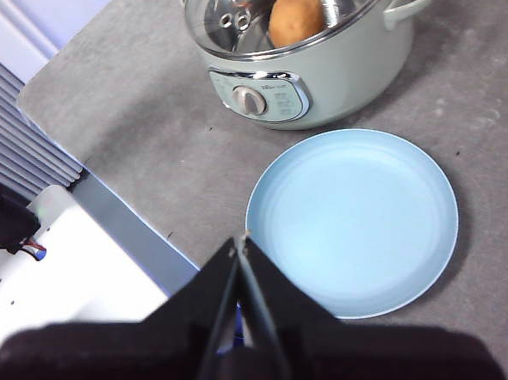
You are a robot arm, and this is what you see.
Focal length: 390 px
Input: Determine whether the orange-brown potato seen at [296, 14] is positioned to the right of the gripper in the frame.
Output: yes
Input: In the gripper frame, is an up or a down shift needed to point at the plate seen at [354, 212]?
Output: To aim directly at the plate seen at [354, 212], the end effector must shift, in its own frame, down.
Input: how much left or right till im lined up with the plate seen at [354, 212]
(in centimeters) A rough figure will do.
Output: Roughly 12 centimeters to the right.
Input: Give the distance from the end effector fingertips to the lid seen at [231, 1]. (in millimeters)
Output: 443 millimeters.
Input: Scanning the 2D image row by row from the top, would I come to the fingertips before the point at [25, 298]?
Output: Yes.
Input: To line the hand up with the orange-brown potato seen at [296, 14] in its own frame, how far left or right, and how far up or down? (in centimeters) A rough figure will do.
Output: Move the gripper 6 centimeters to the right and 8 centimeters up.
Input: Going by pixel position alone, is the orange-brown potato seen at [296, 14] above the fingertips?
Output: Yes.
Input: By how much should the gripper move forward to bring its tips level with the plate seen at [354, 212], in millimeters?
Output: 238 millimeters along the approach axis.
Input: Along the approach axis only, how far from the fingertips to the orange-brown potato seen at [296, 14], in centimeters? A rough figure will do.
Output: 35 centimeters in the pointing direction.
